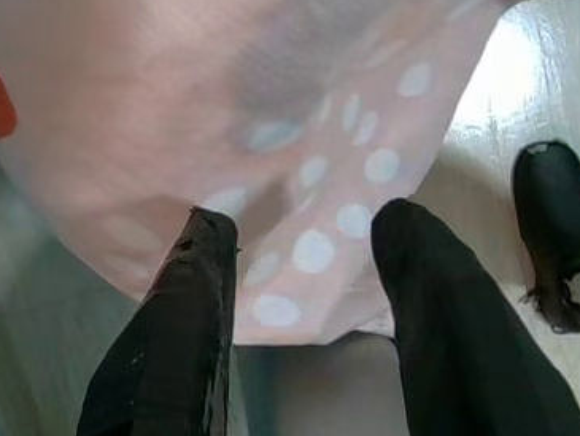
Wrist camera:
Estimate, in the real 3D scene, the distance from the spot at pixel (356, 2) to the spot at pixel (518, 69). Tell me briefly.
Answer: Close to 570 millimeters.
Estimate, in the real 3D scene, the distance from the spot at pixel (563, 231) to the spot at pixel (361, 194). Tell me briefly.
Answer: Close to 477 millimeters.
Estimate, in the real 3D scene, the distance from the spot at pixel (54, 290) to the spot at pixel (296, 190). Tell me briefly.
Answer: Close to 569 millimeters.
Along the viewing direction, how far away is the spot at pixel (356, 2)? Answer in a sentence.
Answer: The camera is 111 millimeters from the spot at pixel (356, 2).
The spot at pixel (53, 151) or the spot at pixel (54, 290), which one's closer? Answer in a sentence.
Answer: The spot at pixel (53, 151) is closer.
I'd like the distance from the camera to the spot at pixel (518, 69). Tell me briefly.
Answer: Somewhere near 631 millimeters.
